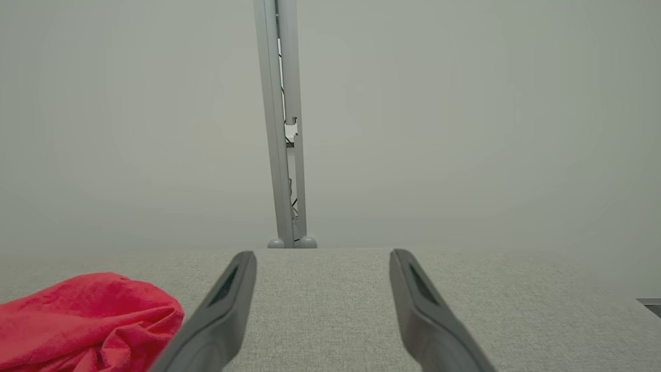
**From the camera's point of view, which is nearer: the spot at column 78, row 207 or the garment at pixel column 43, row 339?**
garment at pixel column 43, row 339

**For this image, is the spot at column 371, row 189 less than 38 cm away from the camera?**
no

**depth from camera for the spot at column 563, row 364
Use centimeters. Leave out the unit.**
24.8

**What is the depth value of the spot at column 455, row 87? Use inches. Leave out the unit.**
25.9

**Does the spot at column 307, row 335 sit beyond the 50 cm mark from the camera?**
no

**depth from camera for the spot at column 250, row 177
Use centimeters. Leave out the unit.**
70.8

